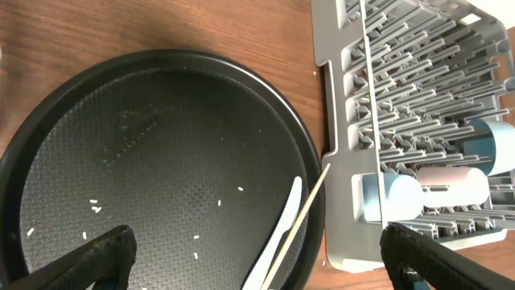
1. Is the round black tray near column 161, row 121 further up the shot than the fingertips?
yes
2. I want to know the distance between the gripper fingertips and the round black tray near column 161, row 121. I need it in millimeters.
approx. 252 mm
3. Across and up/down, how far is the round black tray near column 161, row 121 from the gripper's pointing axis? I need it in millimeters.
116 mm left, then 38 mm down
